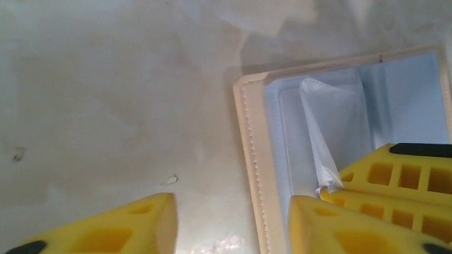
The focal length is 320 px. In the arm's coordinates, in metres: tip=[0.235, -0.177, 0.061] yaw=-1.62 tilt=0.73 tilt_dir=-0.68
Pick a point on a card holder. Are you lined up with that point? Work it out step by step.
Card holder: pixel (399, 100)
Going straight down, the gripper lands at: (178, 184)
Error right in the picture ~ 0.129 m
Error up in the picture ~ 0.042 m
Picture right, in the arm's axes = (cos(yaw), sin(yaw)) = (cos(-1.62), sin(-1.62)) = (-0.049, -0.999)
Picture up, in the arm's axes = (-sin(yaw), cos(yaw)) = (0.999, -0.049)
Move = error right * picture right + error up * picture up = 0.129 * (-0.049, -0.999) + 0.042 * (0.999, -0.049) = (0.036, -0.131) m
New position = tip + move = (0.235, -0.177) + (0.036, -0.131) = (0.271, -0.308) m
Length of the move = sqrt(0.036**2 + (-0.131)**2) = 0.136 m
Lined up (within 0.02 m)? 0.136 >= 0.02, so no
